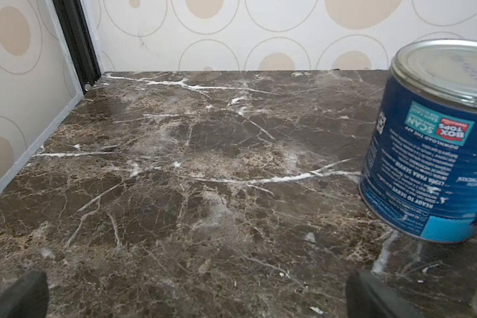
Question: Is the blue-labelled tin can at <473, 97> on the left or right of the gripper as seen in the photo?
Answer: Right.

Question: How far in the gripper's pointing direction does the blue-labelled tin can at <473, 97> lie beyond the fingertips? Roughly is fine.
Answer: Approx. 9 cm.

